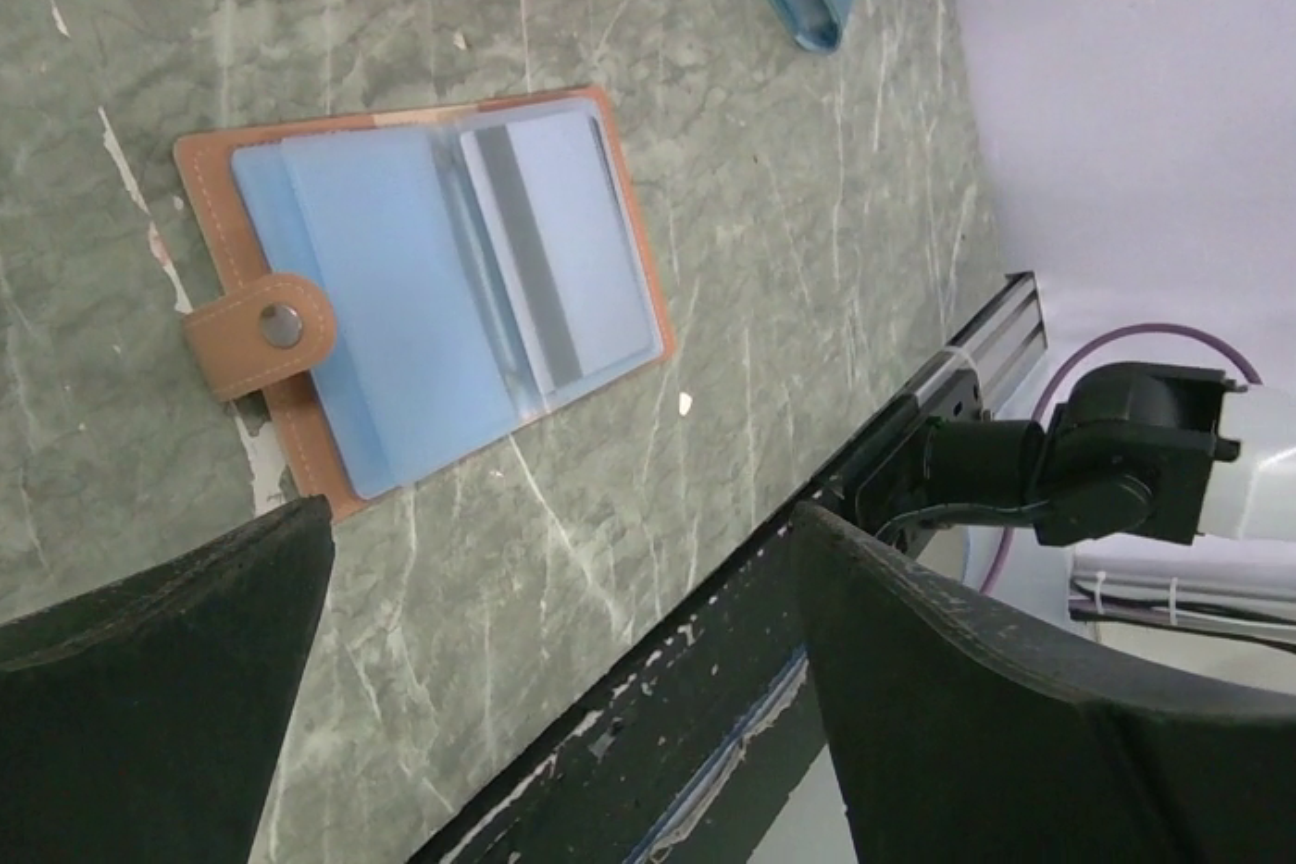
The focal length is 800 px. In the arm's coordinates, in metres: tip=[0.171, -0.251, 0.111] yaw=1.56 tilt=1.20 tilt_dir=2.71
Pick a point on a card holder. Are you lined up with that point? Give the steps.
Card holder: pixel (447, 215)
Going straight down, the gripper lands at: (307, 519)
Gap right in the picture ≈ 0.032 m
Gap up in the picture ≈ 0.091 m
Picture right, in the arm's axes = (cos(yaw), sin(yaw)) = (cos(1.56), sin(1.56)) = (0.011, 1.000)
Picture up, in the arm's axes = (-sin(yaw), cos(yaw)) = (-1.000, 0.011)
Move = gap right × picture right + gap up × picture up = 0.032 × (0.011, 1.000) + 0.091 × (-1.000, 0.011) = (-0.091, 0.033) m
Target = tip + move = (0.171, -0.251) + (-0.091, 0.033) = (0.080, -0.218) m
Distance to move = √((-0.091)² + 0.033²) = 0.097 m
Lined up (within 0.02 m)? 0.097 ≥ 0.02, so no
